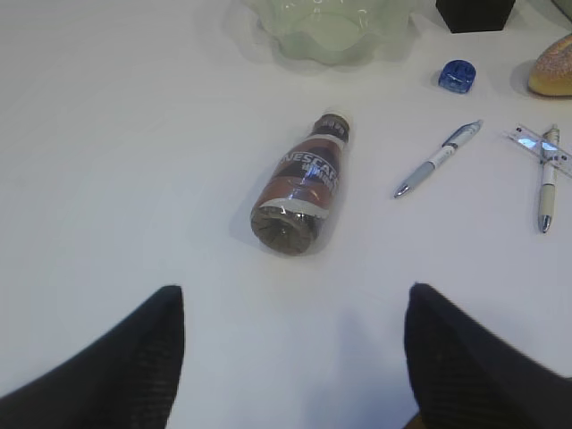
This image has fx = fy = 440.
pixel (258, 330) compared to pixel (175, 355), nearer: pixel (175, 355)
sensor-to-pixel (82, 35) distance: 562 mm
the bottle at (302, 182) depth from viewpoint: 348 mm
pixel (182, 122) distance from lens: 470 mm
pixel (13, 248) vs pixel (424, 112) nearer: pixel (13, 248)
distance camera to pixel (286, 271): 366 mm
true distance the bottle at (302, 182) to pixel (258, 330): 119 mm
